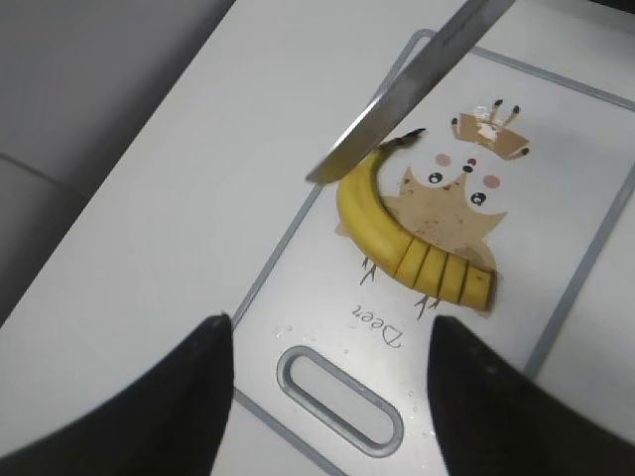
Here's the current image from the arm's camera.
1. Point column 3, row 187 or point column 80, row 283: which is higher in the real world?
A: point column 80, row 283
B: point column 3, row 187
B
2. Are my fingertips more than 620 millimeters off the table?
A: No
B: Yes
A
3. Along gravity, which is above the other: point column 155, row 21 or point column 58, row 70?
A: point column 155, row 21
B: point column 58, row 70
B
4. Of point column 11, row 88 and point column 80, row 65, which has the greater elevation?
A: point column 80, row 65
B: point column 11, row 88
B
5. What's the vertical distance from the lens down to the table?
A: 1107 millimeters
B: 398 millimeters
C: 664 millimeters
B
